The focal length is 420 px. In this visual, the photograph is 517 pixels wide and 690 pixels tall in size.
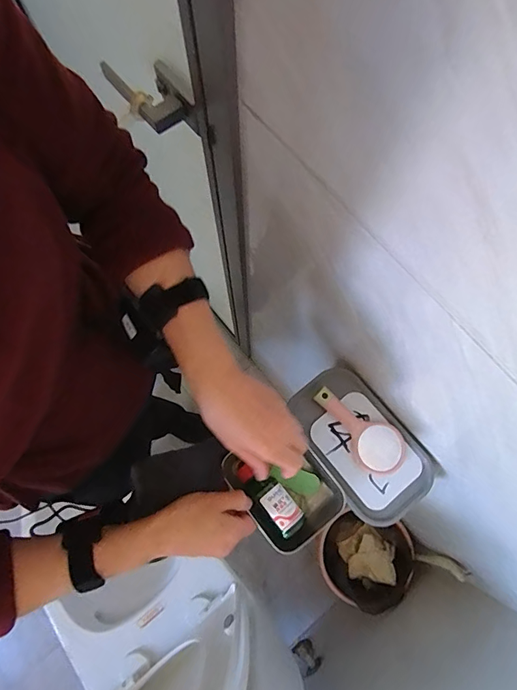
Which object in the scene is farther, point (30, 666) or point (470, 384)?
point (30, 666)

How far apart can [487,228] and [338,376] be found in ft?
1.22

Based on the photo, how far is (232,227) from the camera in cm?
62.3

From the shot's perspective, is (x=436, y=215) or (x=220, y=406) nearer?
(x=436, y=215)

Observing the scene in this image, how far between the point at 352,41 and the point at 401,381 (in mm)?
361

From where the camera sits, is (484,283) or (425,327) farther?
(425,327)

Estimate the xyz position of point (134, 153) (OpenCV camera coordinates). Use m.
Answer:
(-0.110, -0.170, 0.369)

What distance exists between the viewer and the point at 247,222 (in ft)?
1.86

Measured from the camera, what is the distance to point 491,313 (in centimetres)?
29.5

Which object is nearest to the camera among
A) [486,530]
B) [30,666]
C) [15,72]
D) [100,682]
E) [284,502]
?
[15,72]

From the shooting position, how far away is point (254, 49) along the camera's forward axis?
1.043ft

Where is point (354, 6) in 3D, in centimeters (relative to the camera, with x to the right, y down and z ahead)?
(5.1, -18.2, 22.3)

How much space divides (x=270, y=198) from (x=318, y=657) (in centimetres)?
107.1

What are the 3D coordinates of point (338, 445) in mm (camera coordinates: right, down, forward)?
(110, 138, 573)

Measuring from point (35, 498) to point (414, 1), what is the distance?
1.711 ft

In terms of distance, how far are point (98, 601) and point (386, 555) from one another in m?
0.67

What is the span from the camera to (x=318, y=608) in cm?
108.4

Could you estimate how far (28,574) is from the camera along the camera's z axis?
363 mm

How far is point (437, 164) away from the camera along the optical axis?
248 millimetres

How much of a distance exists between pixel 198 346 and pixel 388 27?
268mm

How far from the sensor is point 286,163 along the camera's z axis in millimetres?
390

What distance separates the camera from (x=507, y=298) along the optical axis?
0.27 metres

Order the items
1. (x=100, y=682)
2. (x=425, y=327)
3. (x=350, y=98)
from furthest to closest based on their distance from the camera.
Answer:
(x=100, y=682) → (x=425, y=327) → (x=350, y=98)
